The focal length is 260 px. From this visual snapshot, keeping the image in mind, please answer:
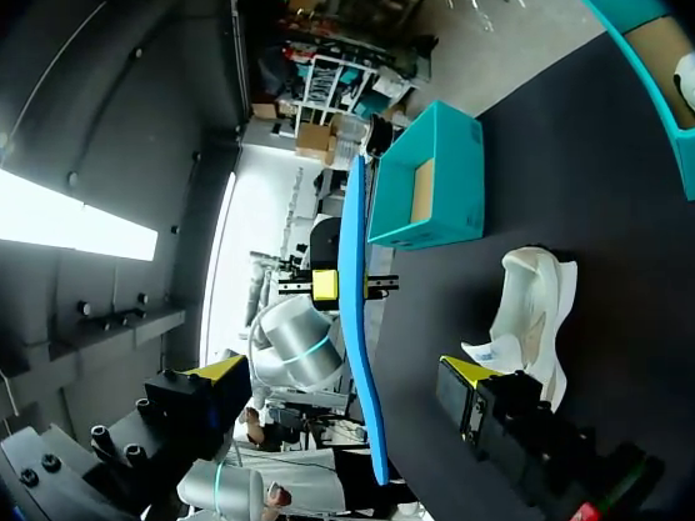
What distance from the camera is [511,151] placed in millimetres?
428

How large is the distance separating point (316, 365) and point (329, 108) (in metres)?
4.11

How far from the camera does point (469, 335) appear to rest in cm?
48.7

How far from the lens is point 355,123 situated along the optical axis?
272.6 cm

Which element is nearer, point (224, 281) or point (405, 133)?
point (405, 133)

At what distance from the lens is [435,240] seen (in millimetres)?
611

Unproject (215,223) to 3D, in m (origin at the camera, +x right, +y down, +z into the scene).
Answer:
(-2.492, -0.719, 4.502)

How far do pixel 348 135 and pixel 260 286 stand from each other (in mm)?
1958

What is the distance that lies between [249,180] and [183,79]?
240.4cm

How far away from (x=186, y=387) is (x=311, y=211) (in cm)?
492.1

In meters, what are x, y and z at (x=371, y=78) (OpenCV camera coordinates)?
(0.340, -2.514, 2.977)

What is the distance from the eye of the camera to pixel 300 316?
441 millimetres

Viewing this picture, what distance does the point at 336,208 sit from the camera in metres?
4.34

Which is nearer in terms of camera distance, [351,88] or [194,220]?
[351,88]

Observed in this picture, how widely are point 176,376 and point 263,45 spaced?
3559mm

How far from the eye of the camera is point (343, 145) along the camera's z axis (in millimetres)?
2686

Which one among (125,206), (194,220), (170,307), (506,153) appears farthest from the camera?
(194,220)

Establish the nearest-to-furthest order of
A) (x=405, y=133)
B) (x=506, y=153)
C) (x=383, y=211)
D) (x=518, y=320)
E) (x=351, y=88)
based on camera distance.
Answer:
(x=518, y=320) < (x=506, y=153) < (x=405, y=133) < (x=383, y=211) < (x=351, y=88)

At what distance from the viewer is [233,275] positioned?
453.4 centimetres

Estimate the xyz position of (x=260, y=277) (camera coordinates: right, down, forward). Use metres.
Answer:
(-0.581, 0.116, 1.692)

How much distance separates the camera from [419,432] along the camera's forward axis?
1.800 ft

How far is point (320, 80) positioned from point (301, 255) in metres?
2.74

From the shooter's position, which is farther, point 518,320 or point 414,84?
point 414,84
